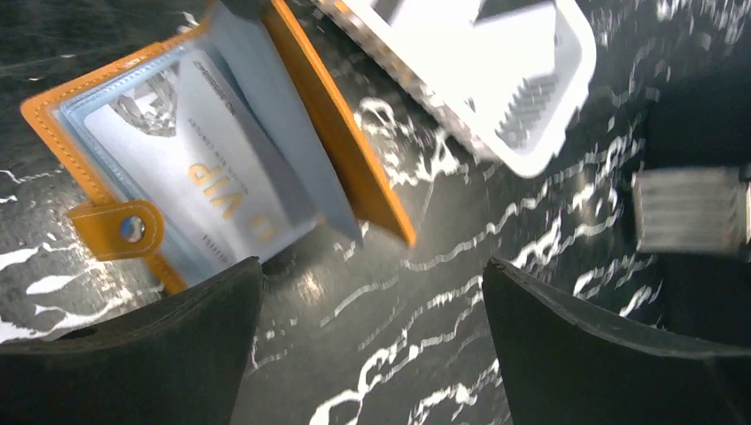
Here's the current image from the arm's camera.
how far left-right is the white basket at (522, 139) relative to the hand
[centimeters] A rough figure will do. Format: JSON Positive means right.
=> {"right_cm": 9}
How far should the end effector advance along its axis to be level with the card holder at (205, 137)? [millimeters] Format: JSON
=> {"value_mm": 52}
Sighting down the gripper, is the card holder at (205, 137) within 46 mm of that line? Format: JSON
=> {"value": false}
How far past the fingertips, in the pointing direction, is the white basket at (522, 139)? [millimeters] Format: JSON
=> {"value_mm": 103}
